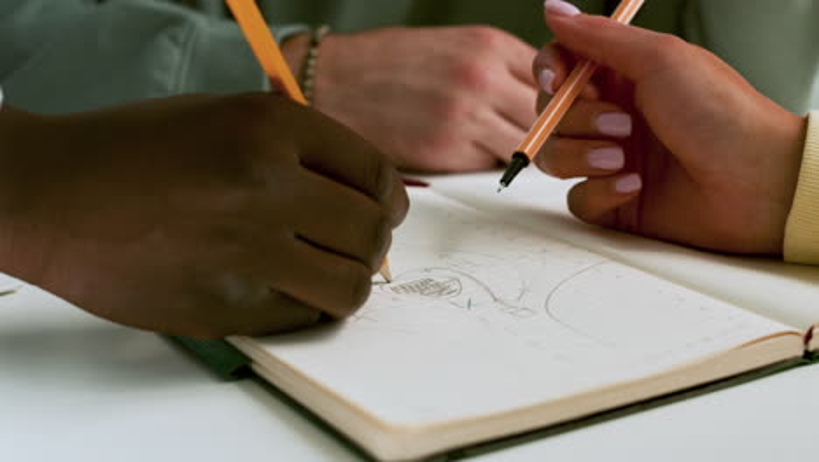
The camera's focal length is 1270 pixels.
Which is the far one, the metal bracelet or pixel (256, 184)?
the metal bracelet
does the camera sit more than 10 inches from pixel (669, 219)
yep
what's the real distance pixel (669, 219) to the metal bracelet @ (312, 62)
9.4 inches
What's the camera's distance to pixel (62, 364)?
13.3 inches
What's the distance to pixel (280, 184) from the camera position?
13.0 inches
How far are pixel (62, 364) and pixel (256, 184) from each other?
2.8 inches
